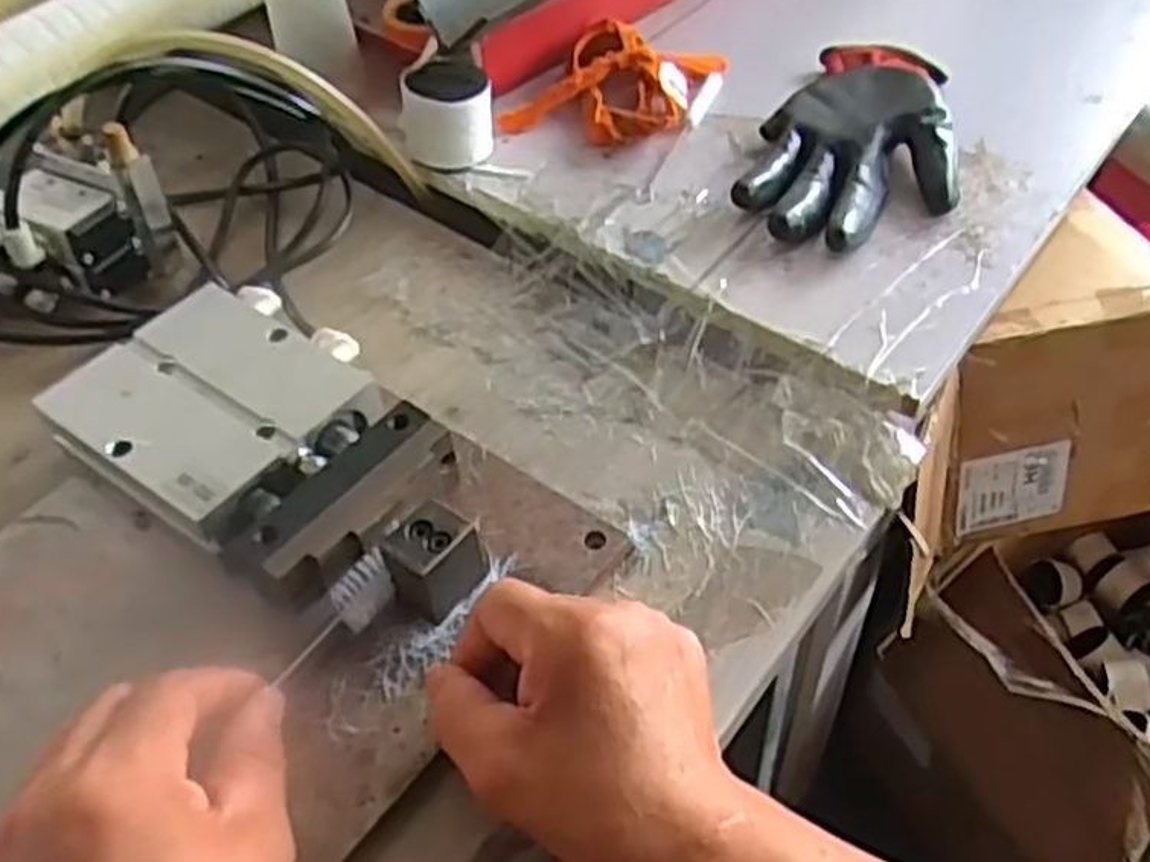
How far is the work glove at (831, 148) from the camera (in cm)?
62.7
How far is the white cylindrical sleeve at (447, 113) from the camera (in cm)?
60.4
